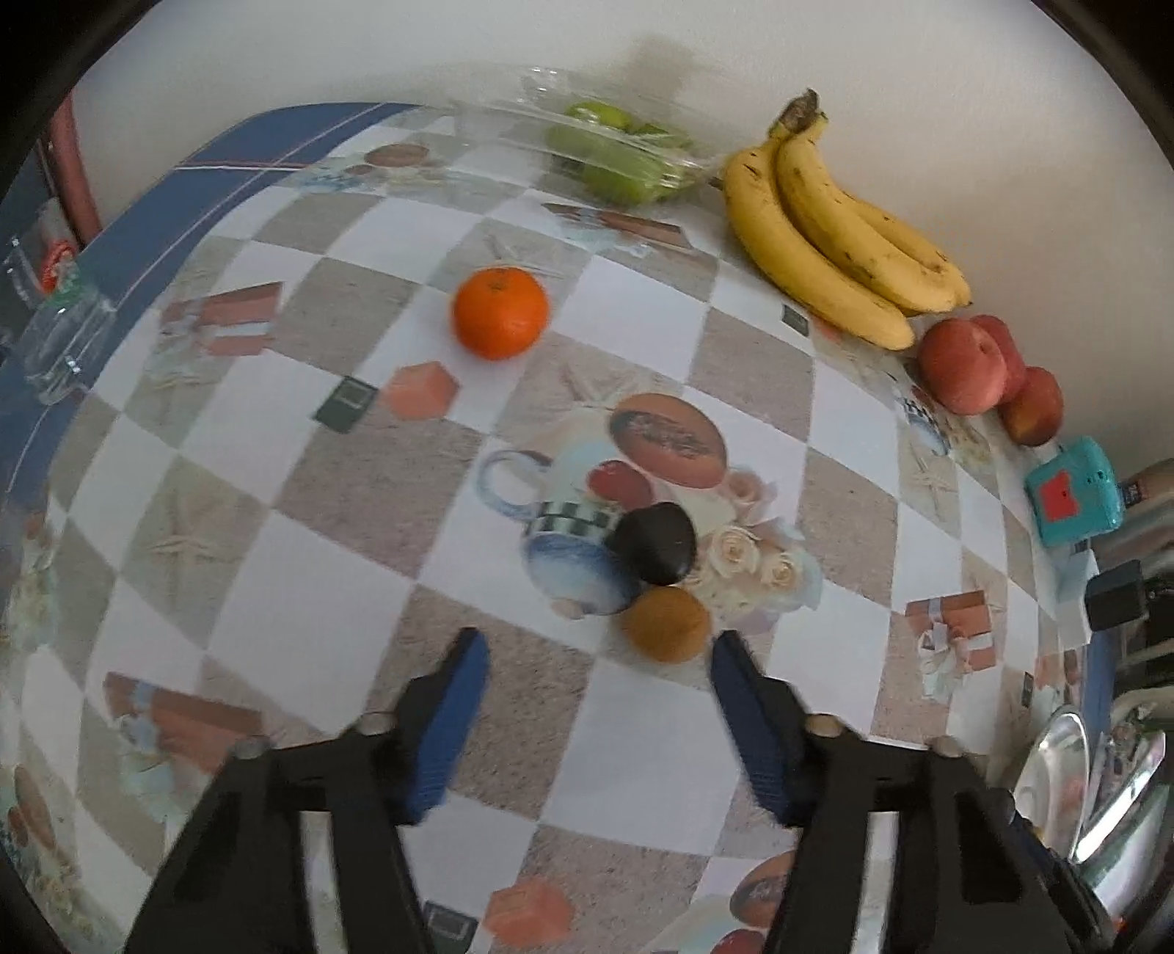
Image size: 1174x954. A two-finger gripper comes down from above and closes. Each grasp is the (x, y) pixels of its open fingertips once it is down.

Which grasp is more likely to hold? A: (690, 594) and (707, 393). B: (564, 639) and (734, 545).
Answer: B

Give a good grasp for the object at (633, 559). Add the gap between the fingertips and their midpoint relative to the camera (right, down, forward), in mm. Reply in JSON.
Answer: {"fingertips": [[585, 594], [716, 580]], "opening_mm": 49, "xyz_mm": [21, 25, 154]}

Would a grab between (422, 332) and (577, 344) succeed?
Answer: Yes

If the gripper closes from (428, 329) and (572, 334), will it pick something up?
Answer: Yes

